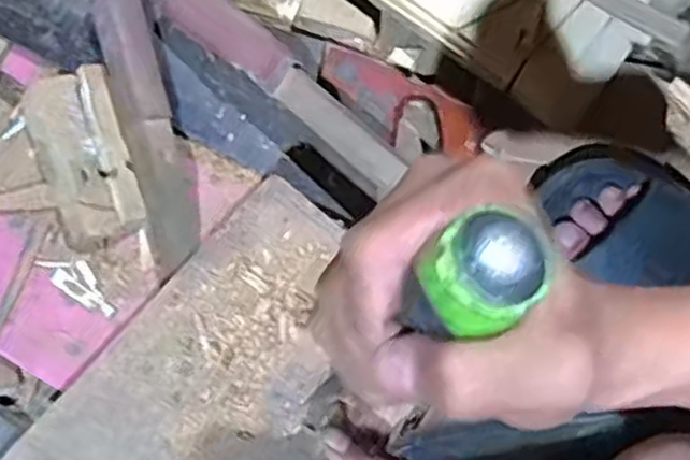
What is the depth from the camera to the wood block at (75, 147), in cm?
57.6
